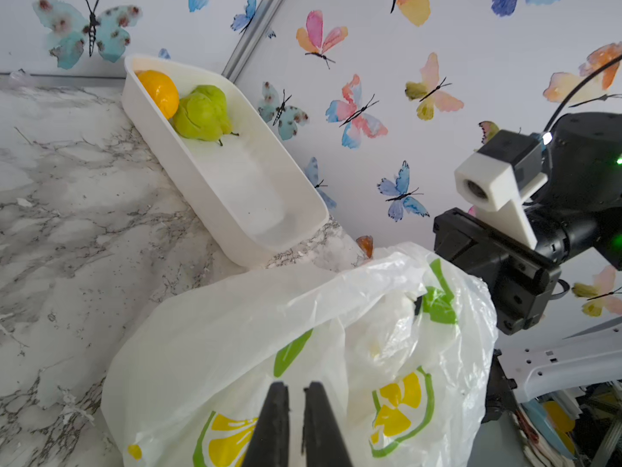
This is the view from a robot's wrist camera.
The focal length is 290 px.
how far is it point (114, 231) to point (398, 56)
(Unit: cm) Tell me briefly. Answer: Roughly 62.8 cm in a straight line.
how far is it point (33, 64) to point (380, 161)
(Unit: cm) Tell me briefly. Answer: Roughly 65.4 cm in a straight line.
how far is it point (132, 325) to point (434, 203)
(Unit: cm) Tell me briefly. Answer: Roughly 66.7 cm in a straight line.
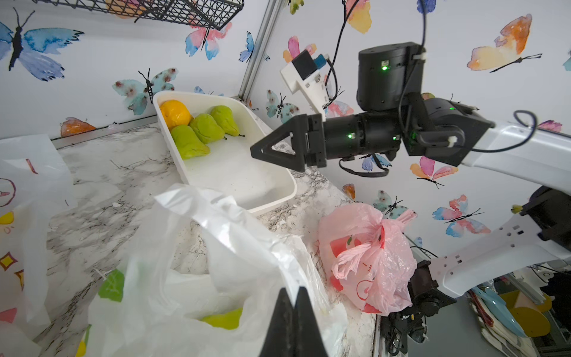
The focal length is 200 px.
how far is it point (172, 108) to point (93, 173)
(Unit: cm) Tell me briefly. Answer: Roughly 19.1 cm in a straight line.
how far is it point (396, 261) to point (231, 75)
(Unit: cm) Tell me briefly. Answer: Roughly 70.7 cm in a straight line.
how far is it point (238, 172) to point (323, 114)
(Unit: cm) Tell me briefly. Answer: Roughly 32.7 cm in a straight line.
